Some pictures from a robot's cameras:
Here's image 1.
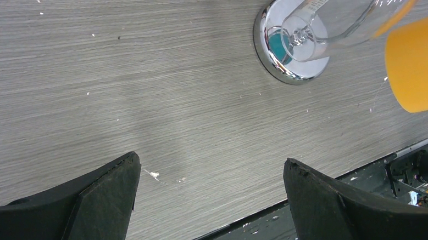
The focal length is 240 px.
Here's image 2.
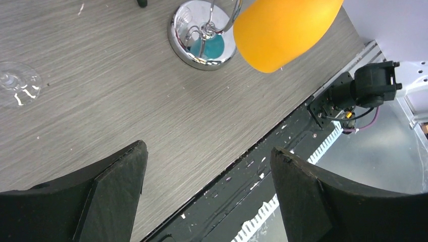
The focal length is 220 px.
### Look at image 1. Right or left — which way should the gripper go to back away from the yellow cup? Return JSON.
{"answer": "left"}

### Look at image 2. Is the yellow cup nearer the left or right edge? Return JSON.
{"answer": "right"}

